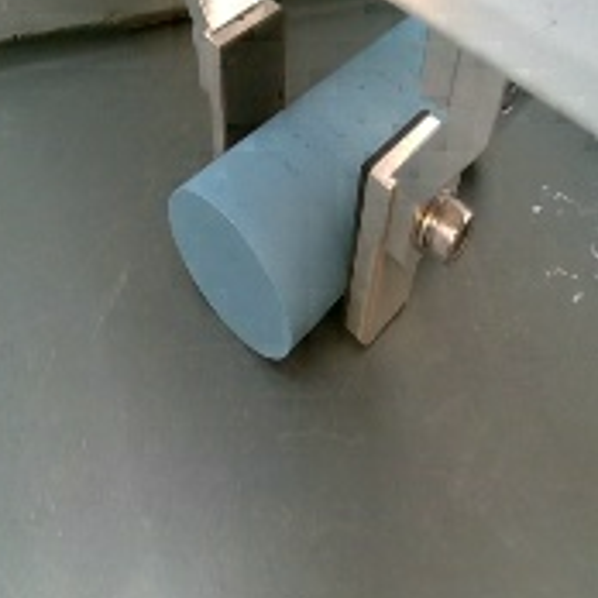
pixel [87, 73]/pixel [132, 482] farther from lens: pixel [87, 73]
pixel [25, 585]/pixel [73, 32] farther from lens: pixel [73, 32]
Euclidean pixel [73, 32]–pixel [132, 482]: 15 cm
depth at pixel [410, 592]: 11 cm
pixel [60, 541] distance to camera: 11 cm
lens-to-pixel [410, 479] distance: 12 cm
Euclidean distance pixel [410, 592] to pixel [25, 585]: 8 cm
